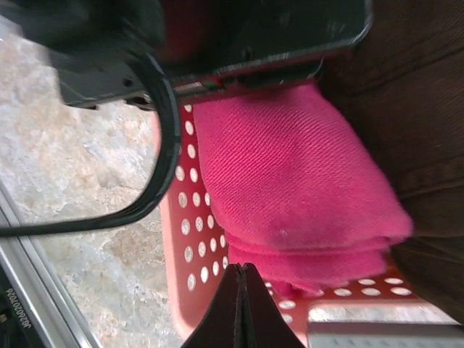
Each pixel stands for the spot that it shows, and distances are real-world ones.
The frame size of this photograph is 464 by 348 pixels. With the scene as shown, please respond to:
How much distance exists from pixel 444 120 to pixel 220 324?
0.357ft

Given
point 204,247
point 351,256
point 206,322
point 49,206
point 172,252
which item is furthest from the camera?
point 49,206

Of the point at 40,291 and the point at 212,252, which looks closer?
the point at 212,252

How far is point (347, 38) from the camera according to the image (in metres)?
0.072

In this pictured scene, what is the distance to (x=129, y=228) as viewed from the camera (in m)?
0.250

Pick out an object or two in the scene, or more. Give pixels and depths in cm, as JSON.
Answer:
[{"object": "pale pink perforated basket", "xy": [181, 239], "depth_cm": 15.1}, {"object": "dark brown folded cloth", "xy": [406, 109], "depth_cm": 11.7}, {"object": "long pants", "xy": [291, 175], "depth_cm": 11.0}]

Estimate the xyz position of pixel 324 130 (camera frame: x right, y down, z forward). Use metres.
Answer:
(0.034, -0.017, 0.109)

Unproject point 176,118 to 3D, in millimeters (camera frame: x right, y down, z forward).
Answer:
(-14, -14, 68)

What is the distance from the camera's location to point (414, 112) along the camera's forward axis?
0.375ft

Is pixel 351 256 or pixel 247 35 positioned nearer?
pixel 247 35

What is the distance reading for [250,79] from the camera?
0.097m

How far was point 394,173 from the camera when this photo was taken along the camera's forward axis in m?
0.125

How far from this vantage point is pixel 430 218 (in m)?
0.115

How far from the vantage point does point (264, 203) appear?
0.377 feet

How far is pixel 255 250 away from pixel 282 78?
0.231 feet

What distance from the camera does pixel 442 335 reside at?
11.5cm

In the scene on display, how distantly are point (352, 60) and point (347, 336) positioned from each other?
0.123 metres

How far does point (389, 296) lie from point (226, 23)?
0.508 feet
